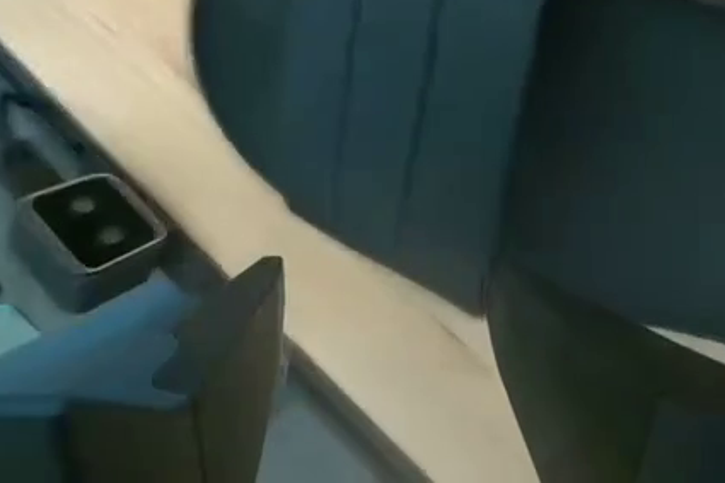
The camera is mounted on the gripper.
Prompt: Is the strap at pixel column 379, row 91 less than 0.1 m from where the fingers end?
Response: Yes.

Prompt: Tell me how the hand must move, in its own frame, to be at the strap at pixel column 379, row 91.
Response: Left: 0.001 m, up: 0.028 m and forward: 0.041 m.

